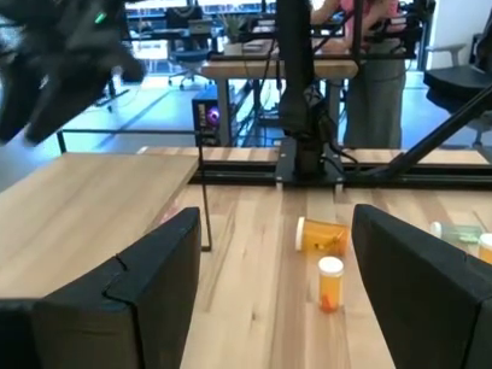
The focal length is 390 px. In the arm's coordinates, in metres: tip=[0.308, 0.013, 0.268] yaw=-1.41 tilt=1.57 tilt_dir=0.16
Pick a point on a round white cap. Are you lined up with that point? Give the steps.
Round white cap: at (331, 265)
Where the gripper would land, going straight down: below the image
Offset right in the image ~ 0.082 m
Offset up in the image ~ 0.268 m
Image right, in the arm's axes = (cos(yaw), sin(yaw)) = (cos(-1.41), sin(-1.41)) = (0.160, -0.987)
Image up, in the arm's axes = (-sin(yaw), cos(yaw)) = (0.987, 0.160)
Move = offset right * image right + offset up * image up = 0.082 * (0.160, -0.987) + 0.268 * (0.987, 0.160) = (0.278, -0.038) m
Goal = tip + move = (0.308, 0.013) + (0.278, -0.038) = (0.586, -0.025) m
Length of the move = sqrt(0.278**2 + (-0.038)**2) = 0.281 m
Lined up (within 0.02 m)? 0.281 >= 0.02, so no
